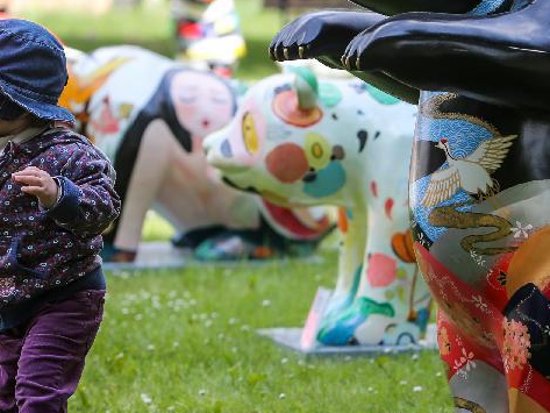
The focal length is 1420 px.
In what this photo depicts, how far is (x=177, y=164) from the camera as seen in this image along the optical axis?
830 centimetres

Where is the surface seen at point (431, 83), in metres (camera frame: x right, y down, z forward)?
(0.37, -0.29, 3.32)

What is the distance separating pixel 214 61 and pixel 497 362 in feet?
32.5

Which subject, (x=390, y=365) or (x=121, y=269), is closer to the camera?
(x=390, y=365)

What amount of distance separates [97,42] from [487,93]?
1904 cm

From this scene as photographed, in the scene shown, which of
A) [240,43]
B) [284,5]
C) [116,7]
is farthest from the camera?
[116,7]

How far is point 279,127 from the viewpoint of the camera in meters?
6.41

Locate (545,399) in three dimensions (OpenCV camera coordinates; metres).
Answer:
(0.68, 0.49, 3.57)

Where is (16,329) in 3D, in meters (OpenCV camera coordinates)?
(-0.72, 0.34, 3.99)

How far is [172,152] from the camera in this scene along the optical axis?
8.24 metres

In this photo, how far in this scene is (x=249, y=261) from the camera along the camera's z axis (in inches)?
334

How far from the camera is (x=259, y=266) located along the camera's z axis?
8.30 metres

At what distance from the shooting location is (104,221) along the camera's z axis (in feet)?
12.5

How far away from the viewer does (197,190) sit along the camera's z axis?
8451mm

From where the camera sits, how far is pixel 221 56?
13606mm

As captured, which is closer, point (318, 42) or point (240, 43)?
point (318, 42)

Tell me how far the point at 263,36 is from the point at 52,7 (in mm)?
8416

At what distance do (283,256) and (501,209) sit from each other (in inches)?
199

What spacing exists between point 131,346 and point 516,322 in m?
2.95

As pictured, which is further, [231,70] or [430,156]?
[231,70]

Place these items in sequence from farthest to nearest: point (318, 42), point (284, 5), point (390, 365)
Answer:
1. point (284, 5)
2. point (390, 365)
3. point (318, 42)

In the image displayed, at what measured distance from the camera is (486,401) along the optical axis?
394 cm

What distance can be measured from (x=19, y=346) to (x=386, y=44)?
1437mm
